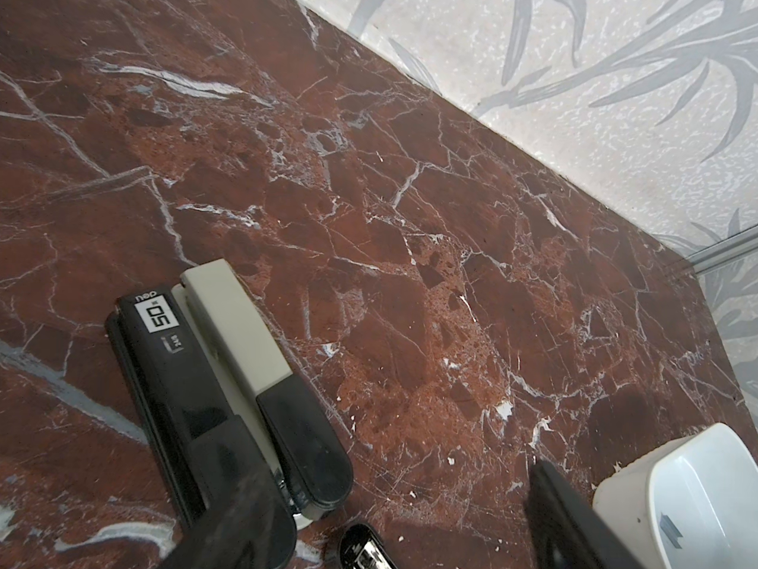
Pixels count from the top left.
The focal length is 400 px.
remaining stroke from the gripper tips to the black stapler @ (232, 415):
79 millimetres
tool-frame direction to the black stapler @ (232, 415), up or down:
down
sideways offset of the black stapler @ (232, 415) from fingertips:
left by 78 millimetres
